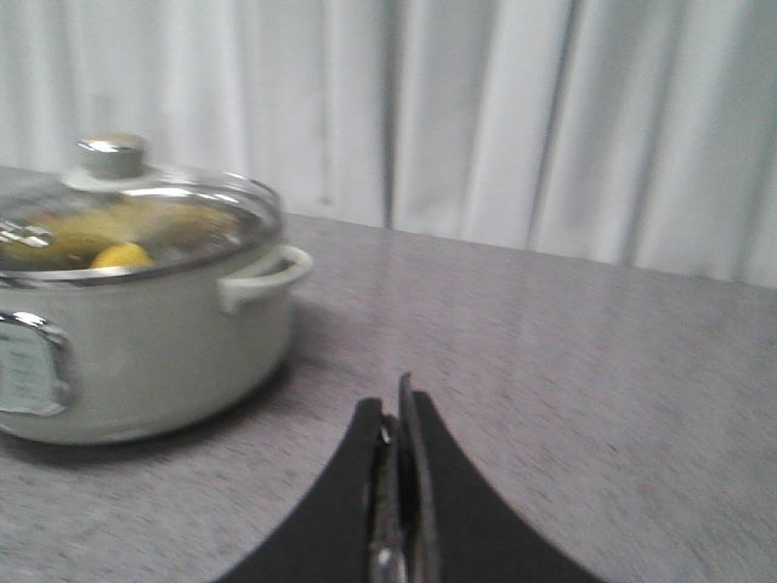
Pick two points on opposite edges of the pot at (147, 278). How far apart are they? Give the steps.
Physical size ~ 19.1 cm
Opposite edges: (156, 168), (156, 432)
Size in the image = 432 - 168 = 264 px
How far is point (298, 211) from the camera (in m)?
0.87
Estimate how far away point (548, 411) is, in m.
0.47
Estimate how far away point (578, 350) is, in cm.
55.6
